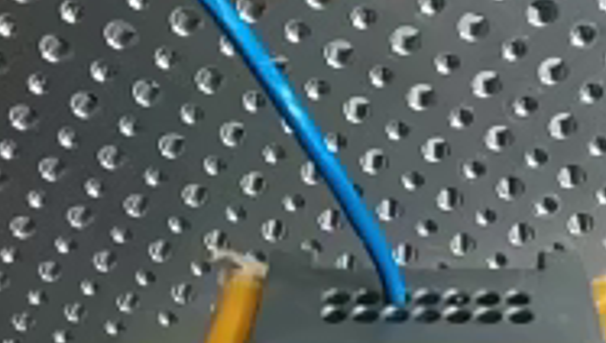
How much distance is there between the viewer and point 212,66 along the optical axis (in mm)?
293

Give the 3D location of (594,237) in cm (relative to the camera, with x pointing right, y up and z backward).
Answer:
(9.7, -2.2, -31.6)

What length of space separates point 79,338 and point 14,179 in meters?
0.073

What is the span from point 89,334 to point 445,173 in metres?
0.148

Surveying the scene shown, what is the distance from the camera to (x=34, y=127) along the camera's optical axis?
31.3 centimetres

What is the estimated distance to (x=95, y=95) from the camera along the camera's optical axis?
0.994 ft

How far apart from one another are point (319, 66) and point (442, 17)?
0.040m

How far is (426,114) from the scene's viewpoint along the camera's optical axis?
0.966ft

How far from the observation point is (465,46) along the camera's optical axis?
27.9 cm

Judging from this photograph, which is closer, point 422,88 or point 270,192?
point 422,88

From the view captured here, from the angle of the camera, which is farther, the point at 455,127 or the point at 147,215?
the point at 147,215

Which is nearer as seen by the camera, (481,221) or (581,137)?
(581,137)

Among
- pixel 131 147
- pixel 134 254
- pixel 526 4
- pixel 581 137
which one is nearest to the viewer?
pixel 526 4

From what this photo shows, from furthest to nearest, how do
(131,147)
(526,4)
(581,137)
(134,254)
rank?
(134,254) > (131,147) > (581,137) > (526,4)

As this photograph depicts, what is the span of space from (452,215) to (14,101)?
140mm

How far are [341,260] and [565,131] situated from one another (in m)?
0.087

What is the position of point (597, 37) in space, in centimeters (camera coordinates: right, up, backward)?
(8.4, 3.9, -27.2)

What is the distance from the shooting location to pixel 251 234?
0.330m

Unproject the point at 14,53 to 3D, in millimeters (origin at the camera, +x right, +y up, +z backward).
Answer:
(-84, 35, -297)

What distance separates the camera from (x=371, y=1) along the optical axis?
0.900 ft

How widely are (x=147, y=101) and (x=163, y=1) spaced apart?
1.41 inches

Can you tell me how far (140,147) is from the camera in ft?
1.027

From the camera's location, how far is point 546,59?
0.932 ft
